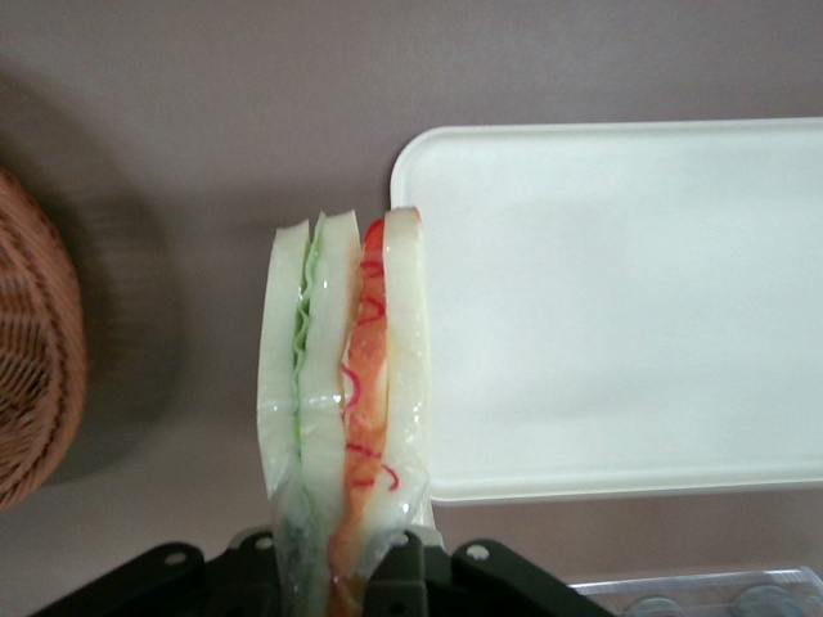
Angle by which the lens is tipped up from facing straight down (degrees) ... 19
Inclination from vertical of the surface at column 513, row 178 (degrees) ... 89
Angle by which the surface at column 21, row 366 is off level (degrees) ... 16
